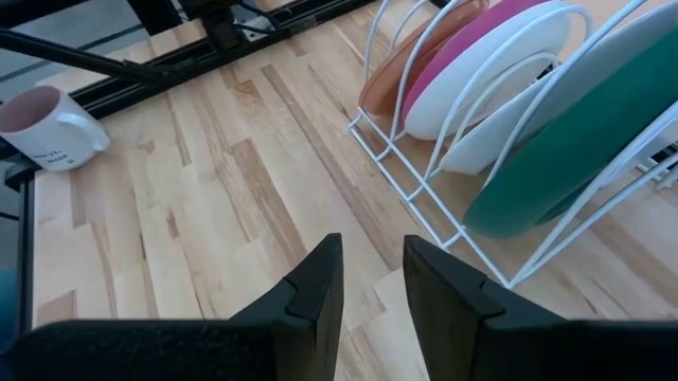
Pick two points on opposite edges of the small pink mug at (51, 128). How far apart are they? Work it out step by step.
Real size ≈ 10.1 cm
Endpoints: (27, 156), (75, 102)
Apparent size = √((75 − 27)² + (156 − 102)²) = 72 px
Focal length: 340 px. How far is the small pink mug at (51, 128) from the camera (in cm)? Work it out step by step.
Distance = focal length × real size ÷ apparent size = 340 × 10.1 ÷ 72 = 47.7 cm
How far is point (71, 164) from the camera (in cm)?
50.8
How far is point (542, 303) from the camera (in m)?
0.338
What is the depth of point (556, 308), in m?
0.333
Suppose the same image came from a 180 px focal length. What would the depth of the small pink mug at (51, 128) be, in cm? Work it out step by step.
Distance = focal length × real size ÷ apparent size = 180 × 10.1 ÷ 72 = 25.2 cm
